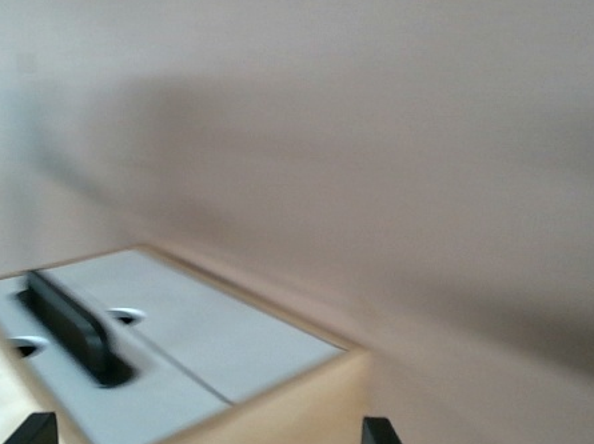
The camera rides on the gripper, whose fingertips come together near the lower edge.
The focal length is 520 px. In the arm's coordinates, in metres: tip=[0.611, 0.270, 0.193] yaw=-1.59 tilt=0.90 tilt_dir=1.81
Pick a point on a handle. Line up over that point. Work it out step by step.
Handle: pixel (72, 326)
Where the gripper would land: (496, 277)
Gap right in the picture ≈ -0.222 m
Gap up in the picture ≈ -0.064 m
Picture right, in the arm's axes = (cos(yaw), sin(yaw)) = (cos(-1.59), sin(-1.59)) = (-0.019, -1.000)
Picture up, in the arm's axes = (-sin(yaw), cos(yaw)) = (1.000, -0.019)
Move = gap right × picture right + gap up × picture up = -0.222 × (-0.019, -1.000) + (-0.064) × (1.000, -0.019) = (-0.060, 0.223) m
New position = tip + move = (0.611, 0.270) + (-0.060, 0.223) = (0.551, 0.493) m
Length of the move = √((-0.060)² + 0.223²) = 0.231 m
Lined up to begin with (within 0.02 m)? 0.231 ≥ 0.02, so no
